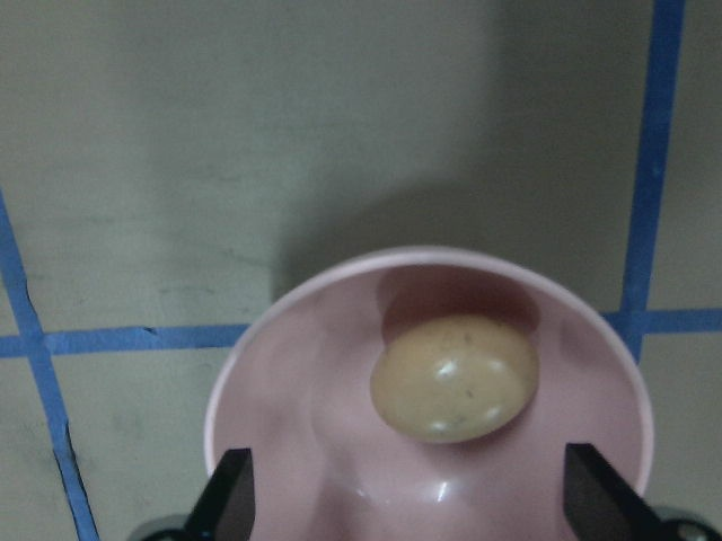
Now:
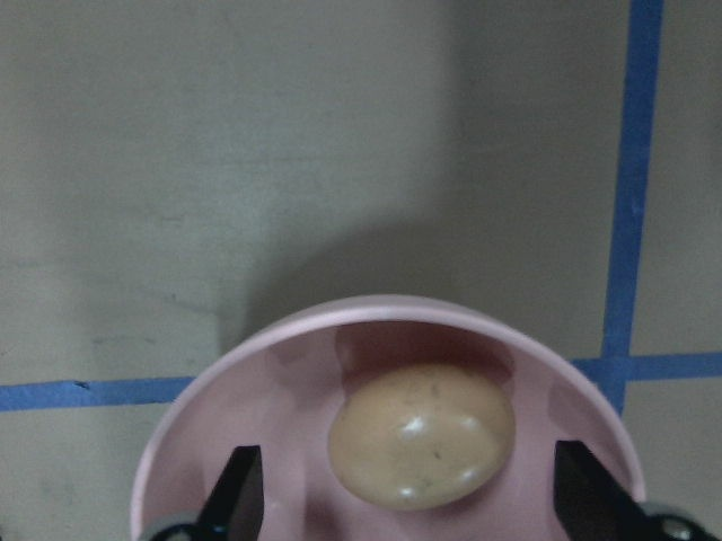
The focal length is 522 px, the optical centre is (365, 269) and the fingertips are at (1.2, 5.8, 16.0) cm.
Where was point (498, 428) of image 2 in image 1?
[523, 372]
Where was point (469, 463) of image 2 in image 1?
[497, 402]
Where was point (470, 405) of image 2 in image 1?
[500, 352]
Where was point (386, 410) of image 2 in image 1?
[423, 355]
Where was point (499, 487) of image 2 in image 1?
[522, 425]
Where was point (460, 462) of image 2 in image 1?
[490, 401]
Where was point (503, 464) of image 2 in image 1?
[527, 403]
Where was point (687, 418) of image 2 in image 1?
[700, 370]
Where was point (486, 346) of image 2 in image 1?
[515, 299]
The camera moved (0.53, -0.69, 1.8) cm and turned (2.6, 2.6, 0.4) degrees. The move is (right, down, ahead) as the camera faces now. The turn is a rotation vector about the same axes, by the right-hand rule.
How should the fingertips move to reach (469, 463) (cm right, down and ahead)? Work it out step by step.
Same point in image 1: (497, 402)
Lens distortion: small
With the camera's turn undone = (497, 402) rotated by (-2.6, -2.6, -0.4) degrees = (475, 425)
Disparity in y = 425 - 463 = -38 px
Pixels from centre = 425 - 269 = 156 px
Depth = (focal length × move down - pixels from centre × move ahead) / disparity = (522 × (-0.69) - 156 × 1.8) / (-38) = (-360.18 - 280.8) / (-38) = -640.98 / (-38) = 16.9 cm
Right of the camera = (x - centre x) × depth / focal length = (469 - 365) × 16.9 / 522 = 3.4 cm
Down from the camera = (y - centre y) × depth / focal length = (463 - 269) × 16.9 / 522 = 6.3 cm
From the fingertips = (right, down, depth) - fingertips = (3.4, 6.3, 16.9) - (1.2, 5.8, 16.0) = (2.2, 0.5, 0.9) cm
Between the fingers? maybe
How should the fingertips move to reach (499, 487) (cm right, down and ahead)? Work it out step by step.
Same point in image 1: (522, 425)
Lens distortion: small
With the camera's turn undone = (522, 425) rotated by (-2.6, -2.6, -0.4) degrees = (500, 448)
Disparity in y = 448 - 487 = -39 px
Pixels from centre = 448 - 269 = 179 px
Depth = (focal length × move down - pixels from centre × move ahead) / disparity = (522 × (-0.69) - 179 × 1.8) / (-39) = (-360.18 - 322.2) / (-39) = -682.38 / (-39) = 17.5 cm
Right of the camera = (x - centre x) × depth / focal length = (499 - 365) × 17.5 / 522 = 4.5 cm
Down from the camera = (y - centre y) × depth / focal length = (487 - 269) × 17.5 / 522 = 7.3 cm
From the fingertips = (right, down, depth) - fingertips = (4.5, 7.3, 17.5) - (1.2, 5.8, 16.0) = (3.3, 1.5, 1.5) cm
Between the fingers? maybe
